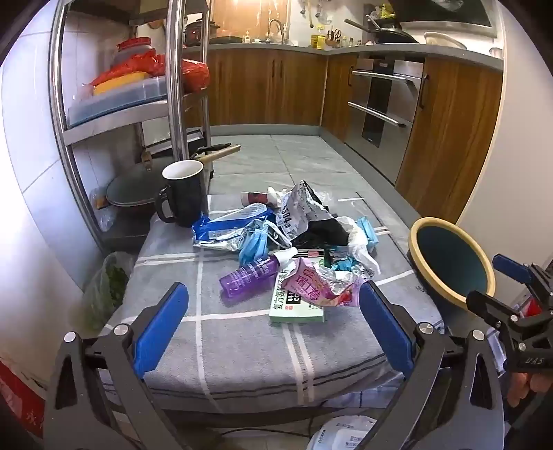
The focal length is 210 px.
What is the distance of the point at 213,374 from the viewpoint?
202 millimetres

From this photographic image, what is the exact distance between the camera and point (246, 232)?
1.166 feet

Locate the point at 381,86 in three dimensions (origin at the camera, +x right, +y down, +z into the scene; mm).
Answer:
(552, -719, 808)

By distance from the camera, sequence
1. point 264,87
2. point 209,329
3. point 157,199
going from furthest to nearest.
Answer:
point 264,87
point 157,199
point 209,329

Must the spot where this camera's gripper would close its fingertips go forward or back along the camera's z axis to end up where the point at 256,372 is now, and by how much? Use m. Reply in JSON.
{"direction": "forward", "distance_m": 0.080}

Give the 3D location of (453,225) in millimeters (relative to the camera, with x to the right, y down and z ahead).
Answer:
(466, -3, 403)

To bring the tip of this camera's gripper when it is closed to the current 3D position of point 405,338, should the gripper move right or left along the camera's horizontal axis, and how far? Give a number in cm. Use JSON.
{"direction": "right", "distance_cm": 5.1}

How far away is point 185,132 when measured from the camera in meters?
0.41

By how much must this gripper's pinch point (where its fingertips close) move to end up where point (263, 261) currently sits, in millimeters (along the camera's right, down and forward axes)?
(-15, 15, 173)

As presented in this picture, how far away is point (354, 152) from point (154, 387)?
141.5cm

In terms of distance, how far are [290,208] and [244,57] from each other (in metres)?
1.57

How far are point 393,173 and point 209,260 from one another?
3.003 ft

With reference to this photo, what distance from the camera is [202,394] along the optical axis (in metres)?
0.19

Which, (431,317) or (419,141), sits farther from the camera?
(419,141)

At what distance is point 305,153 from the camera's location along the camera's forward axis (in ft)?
4.57

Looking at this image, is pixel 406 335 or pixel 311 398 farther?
pixel 311 398

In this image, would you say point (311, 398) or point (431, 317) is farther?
point (431, 317)

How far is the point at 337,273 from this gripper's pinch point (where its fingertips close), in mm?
149

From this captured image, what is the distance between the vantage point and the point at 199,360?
8.41 inches

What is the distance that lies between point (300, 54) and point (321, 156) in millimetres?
894

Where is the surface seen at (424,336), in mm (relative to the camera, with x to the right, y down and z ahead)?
(59, 42, 59)

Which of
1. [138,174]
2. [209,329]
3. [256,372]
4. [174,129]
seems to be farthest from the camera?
[138,174]

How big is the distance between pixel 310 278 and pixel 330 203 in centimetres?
21.3

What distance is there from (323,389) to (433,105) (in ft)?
3.03

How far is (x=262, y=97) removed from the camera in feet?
4.83

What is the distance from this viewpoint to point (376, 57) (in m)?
0.77

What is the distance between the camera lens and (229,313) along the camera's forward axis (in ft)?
0.90
